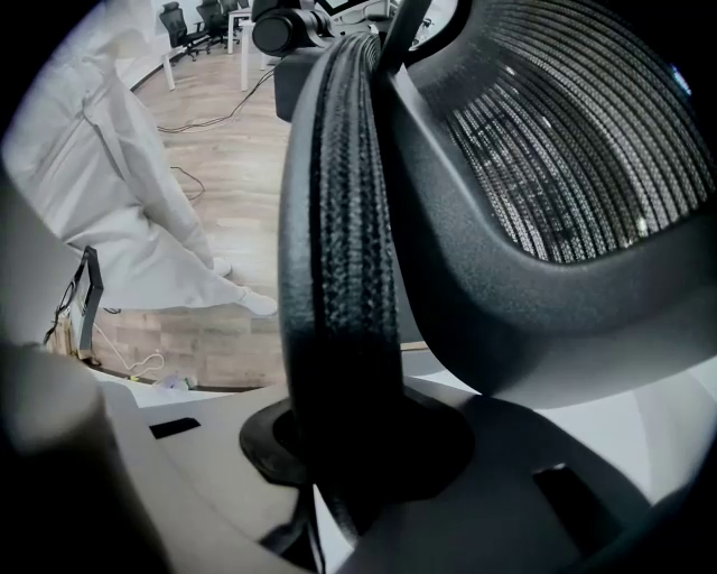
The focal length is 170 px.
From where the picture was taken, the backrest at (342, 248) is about 0.058 meters away.
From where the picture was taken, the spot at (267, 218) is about 0.922 meters away.
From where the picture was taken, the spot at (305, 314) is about 0.055 meters away.
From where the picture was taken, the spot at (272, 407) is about 0.060 meters away.
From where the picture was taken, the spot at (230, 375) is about 0.725 meters away.
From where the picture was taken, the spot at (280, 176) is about 0.981 meters away.
